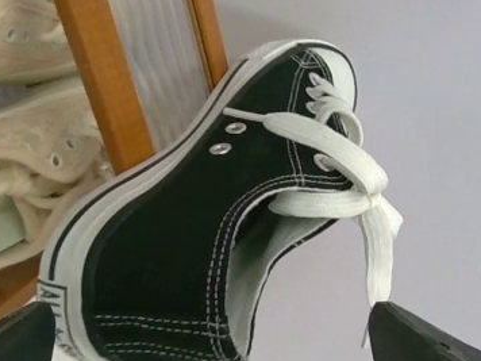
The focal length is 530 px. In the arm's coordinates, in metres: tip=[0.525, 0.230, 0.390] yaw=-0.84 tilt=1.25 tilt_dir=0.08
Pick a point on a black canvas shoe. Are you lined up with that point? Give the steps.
Black canvas shoe: pixel (160, 262)
Where the gripper would land if lowered vertically: (115, 304)
Offset right in the image ≈ 0.009 m
Offset up in the image ≈ 0.013 m
Image right, in the arm's axes = (cos(yaw), sin(yaw)) = (cos(-0.84), sin(-0.84)) = (0.667, -0.745)
Image up, in the arm's axes = (-sin(yaw), cos(yaw)) = (0.745, 0.667)
Move = offset right × image right + offset up × image up = 0.009 × (0.667, -0.745) + 0.013 × (0.745, 0.667) = (0.016, 0.002) m
New position = tip + move = (0.525, 0.230) + (0.016, 0.002) = (0.541, 0.232) m
Distance to move = √(0.016² + 0.002²) = 0.016 m
Lined up (within 0.02 m)? 0.016 < 0.02, so yes
